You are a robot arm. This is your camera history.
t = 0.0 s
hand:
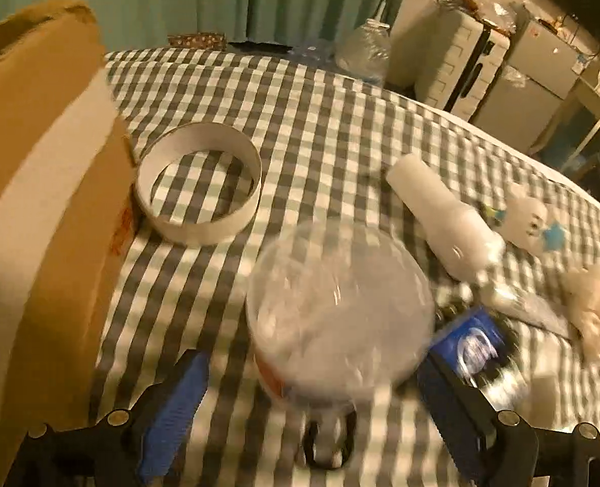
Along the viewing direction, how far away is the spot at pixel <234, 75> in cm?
24.7 centimetres
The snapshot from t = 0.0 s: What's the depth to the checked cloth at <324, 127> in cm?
24.0 centimetres
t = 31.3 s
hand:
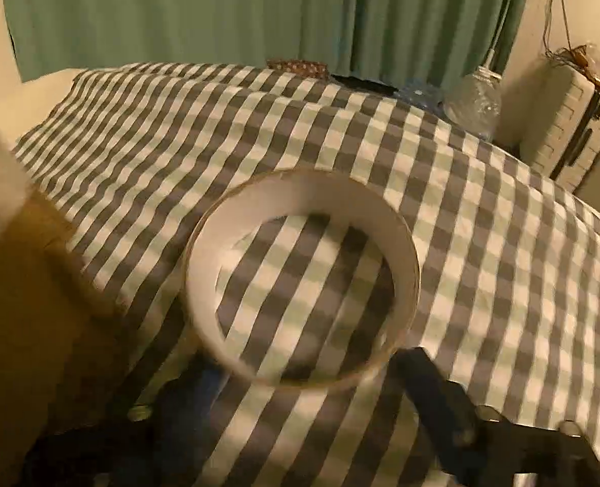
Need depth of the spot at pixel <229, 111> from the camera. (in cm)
17.2 centimetres
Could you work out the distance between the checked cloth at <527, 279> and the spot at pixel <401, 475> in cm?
10.2 centimetres
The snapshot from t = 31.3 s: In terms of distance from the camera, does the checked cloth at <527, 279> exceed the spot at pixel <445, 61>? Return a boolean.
false
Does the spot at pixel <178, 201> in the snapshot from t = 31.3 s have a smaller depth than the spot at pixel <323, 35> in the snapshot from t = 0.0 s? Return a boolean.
true
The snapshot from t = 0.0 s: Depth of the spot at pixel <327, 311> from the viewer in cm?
9.2 centimetres
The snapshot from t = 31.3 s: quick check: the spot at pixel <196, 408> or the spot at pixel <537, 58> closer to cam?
the spot at pixel <196, 408>
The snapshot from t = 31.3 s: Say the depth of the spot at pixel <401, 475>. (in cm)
8.1 centimetres
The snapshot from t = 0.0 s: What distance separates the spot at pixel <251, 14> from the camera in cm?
143.2 centimetres
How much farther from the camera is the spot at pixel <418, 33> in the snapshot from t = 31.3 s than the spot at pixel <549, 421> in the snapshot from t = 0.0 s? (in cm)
111.4 centimetres
